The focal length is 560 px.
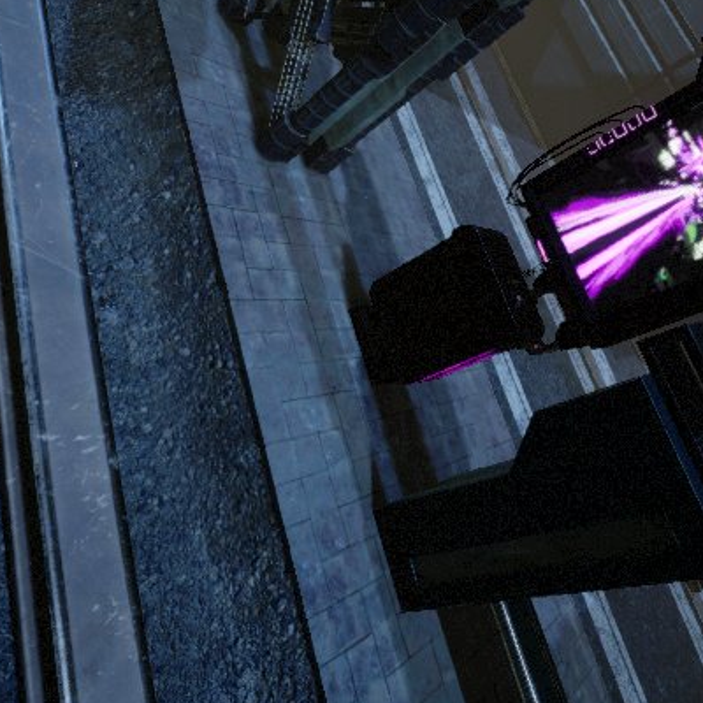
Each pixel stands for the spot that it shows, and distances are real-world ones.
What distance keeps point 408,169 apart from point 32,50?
21.6 feet

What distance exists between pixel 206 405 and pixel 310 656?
263 centimetres

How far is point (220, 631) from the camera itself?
595 centimetres

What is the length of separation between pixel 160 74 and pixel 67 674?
6.56 m

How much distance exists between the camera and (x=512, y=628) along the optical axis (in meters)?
6.34

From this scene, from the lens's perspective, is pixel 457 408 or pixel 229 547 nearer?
pixel 229 547

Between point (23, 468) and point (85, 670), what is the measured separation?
174 cm

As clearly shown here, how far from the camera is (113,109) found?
7058mm

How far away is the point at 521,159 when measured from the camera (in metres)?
15.8

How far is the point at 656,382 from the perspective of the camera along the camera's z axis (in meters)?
4.99

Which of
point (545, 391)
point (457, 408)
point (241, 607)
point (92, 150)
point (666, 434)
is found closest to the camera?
point (666, 434)

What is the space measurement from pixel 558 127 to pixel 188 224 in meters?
15.8

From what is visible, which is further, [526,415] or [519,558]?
[526,415]

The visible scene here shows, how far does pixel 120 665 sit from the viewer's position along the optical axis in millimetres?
4946

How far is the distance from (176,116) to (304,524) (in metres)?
5.19

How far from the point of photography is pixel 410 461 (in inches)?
302

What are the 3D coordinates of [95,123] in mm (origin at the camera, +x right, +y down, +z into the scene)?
(-3278, -2944, 6950)

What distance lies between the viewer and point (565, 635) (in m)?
8.76

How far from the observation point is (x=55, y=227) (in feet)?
18.5

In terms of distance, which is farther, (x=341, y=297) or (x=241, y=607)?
(x=341, y=297)

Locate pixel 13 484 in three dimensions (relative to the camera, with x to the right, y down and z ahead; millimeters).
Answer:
(-2956, 1109, 5247)

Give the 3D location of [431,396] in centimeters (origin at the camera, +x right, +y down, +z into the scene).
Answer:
(120, 60, 851)

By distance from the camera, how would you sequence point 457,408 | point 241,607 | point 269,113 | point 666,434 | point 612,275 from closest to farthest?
1. point 666,434
2. point 612,275
3. point 241,607
4. point 269,113
5. point 457,408
